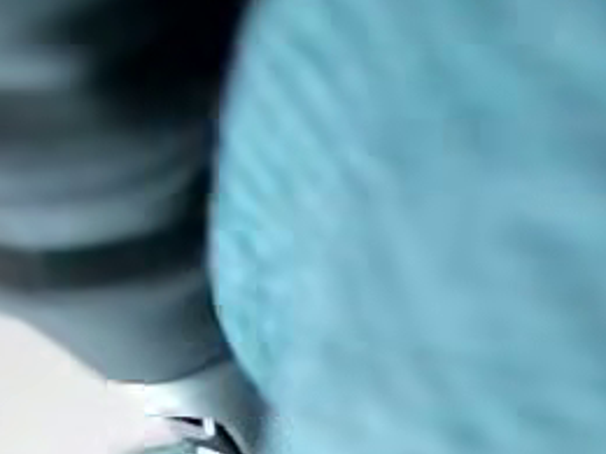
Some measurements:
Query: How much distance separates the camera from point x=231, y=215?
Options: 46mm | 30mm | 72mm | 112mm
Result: 72mm
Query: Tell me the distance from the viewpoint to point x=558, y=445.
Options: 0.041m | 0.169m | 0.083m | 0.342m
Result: 0.083m
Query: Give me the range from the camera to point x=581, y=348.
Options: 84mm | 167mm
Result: 84mm
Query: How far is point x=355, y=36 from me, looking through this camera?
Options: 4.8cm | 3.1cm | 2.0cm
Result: 4.8cm
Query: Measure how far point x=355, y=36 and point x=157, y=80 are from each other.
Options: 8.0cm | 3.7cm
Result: 3.7cm
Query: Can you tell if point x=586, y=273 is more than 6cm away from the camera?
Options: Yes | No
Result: Yes
